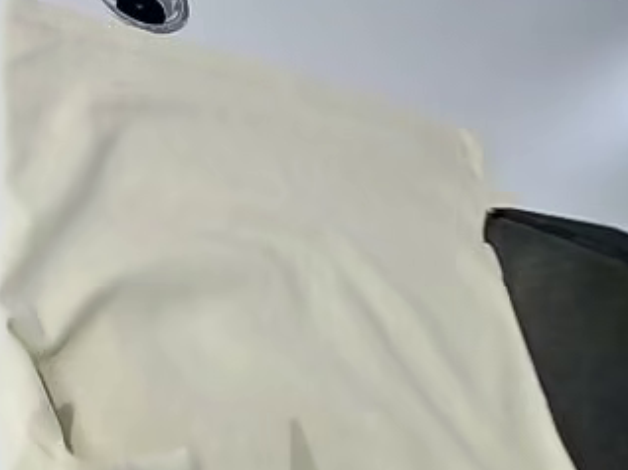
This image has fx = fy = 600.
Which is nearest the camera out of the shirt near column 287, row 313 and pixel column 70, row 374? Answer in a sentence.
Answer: For the shirt near column 287, row 313 versus pixel column 70, row 374, closer to the camera is pixel column 70, row 374.
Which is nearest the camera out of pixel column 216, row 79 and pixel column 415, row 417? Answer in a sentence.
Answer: For pixel column 216, row 79 versus pixel column 415, row 417, closer to the camera is pixel column 415, row 417.
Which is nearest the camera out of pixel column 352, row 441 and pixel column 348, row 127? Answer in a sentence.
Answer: For pixel column 352, row 441 versus pixel column 348, row 127, closer to the camera is pixel column 352, row 441.
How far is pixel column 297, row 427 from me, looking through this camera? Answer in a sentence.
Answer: The z-distance from the camera to pixel column 297, row 427 is 27.3 centimetres.
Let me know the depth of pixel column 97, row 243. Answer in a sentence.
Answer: Looking through the camera, pixel column 97, row 243 is about 26.9 centimetres away.
